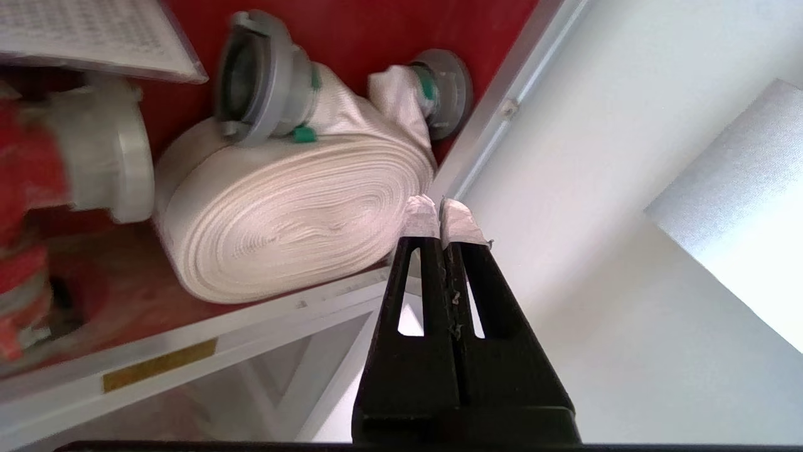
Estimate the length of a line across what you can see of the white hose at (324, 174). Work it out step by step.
Real size ~ 28.5 cm
Endpoints: (166, 251), (425, 125)
Size in the image = sqrt((425 - 166)**2 + (251 - 125)**2) = 288 px
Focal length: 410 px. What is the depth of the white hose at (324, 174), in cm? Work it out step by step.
Distance = focal length * real size / size in the image = 410 * 28.5 / 288 = 40.6 cm
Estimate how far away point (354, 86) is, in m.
0.490
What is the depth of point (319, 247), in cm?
45.8
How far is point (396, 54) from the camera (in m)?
0.495
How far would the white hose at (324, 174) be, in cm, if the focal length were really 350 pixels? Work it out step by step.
Distance = focal length * real size / size in the image = 350 * 28.5 / 288 = 34.6 cm
